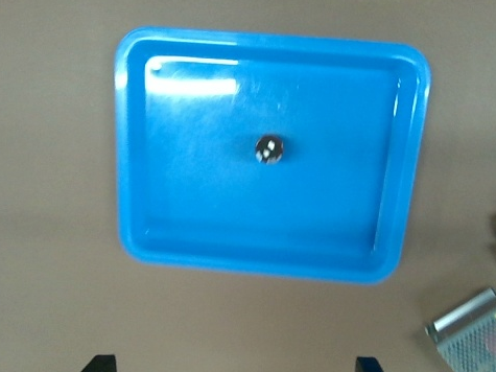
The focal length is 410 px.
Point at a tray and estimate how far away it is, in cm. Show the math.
Position in the image: (134, 181)
Opposite edges: (117, 144), (416, 166)
Apparent size = √((416 - 117)² + (166 - 144)²) = 300 px
Actual size ≈ 33.2 cm
Depth = focal length × actual size / apparent size = 410 × 33.2 / 300 = 45.4 cm
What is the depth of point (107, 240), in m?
0.52
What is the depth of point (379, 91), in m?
0.45
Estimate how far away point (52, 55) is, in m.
0.46
